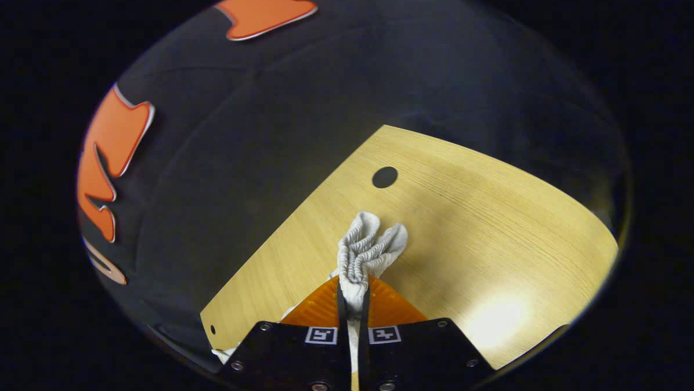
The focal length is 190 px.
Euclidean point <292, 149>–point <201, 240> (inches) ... 13.9
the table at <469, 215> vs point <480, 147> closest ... table at <469, 215>
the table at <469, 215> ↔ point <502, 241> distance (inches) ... 2.5
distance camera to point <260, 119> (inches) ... 12.0
